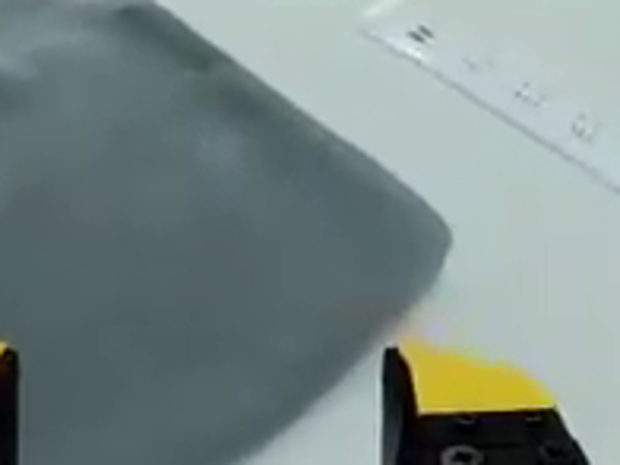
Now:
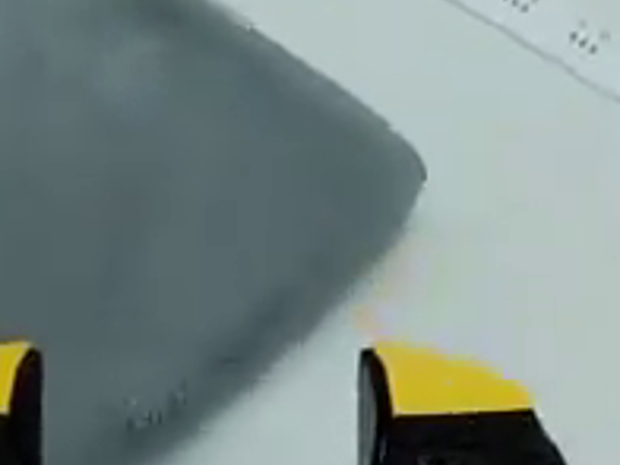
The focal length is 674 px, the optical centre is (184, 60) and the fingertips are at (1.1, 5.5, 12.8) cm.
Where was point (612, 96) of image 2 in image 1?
[604, 180]
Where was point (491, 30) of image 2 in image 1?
[504, 123]
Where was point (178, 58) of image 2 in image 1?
[252, 146]
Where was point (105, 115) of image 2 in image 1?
[184, 194]
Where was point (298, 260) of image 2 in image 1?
[335, 320]
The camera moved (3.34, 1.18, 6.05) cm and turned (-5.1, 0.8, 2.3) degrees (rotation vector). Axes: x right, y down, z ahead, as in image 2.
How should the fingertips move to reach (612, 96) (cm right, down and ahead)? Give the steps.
Same point in image 1: (604, 180)
Lens distortion: too large to triangulate
Depth by eye ≈ 26.5 cm
Right of the camera ≈ 19.7 cm
Down from the camera ≈ 1.7 cm
Offset = (right, down, depth) - fingertips = (19.7, 1.7, 26.5) - (1.1, 5.5, 12.8) = (18.6, -3.8, 13.7) cm
Between the fingers? no
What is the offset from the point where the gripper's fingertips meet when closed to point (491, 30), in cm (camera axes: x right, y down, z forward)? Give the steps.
Same point in image 1: (504, 123)
Lens distortion: too large to triangulate
Depth by eye ≈ 30.0 cm
Right of the camera ≈ 14.8 cm
Down from the camera ≈ -1.5 cm
Offset = (right, down, depth) - fingertips = (14.8, -1.5, 30.0) - (1.1, 5.5, 12.8) = (13.7, -7.0, 17.2) cm
Between the fingers? no
